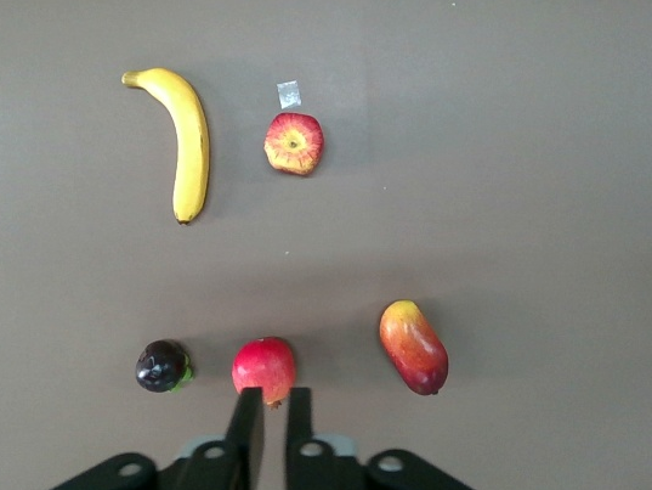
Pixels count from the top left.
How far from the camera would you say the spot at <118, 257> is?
roughly 593 millimetres
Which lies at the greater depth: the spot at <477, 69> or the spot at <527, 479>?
the spot at <527, 479>
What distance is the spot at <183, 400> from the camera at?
roughly 625 millimetres
